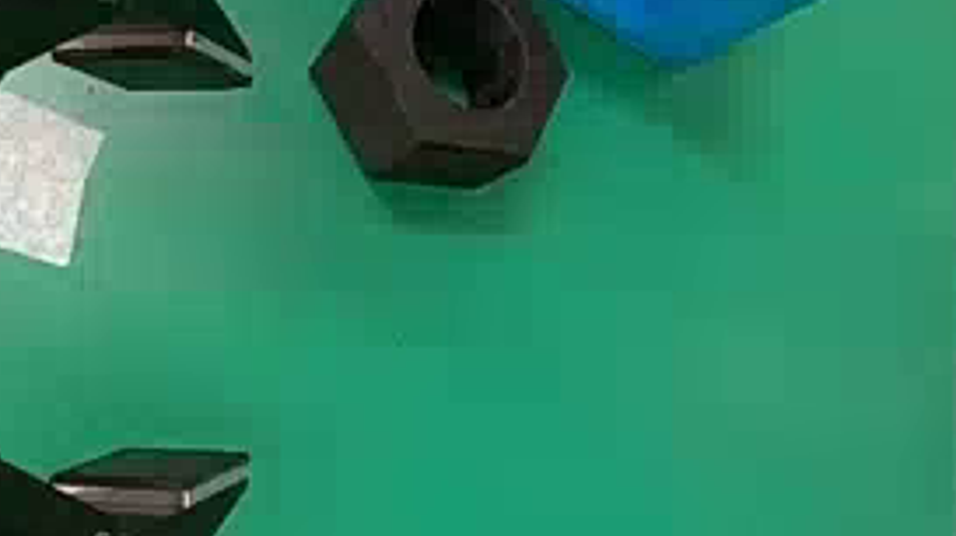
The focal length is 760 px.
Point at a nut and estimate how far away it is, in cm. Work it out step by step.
Location: (432, 99)
Edge pixels: (354, 12), (536, 142)
Apparent span = sqrt((536 - 354)^2 + (142 - 12)^2) = 224 px
Actual span ≈ 8.3 cm
Depth = focal length * actual span / apparent span = 760 * 8.3 / 224 = 28.2 cm
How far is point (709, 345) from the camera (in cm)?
41.9
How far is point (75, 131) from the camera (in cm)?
25.6
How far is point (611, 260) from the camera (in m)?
0.387
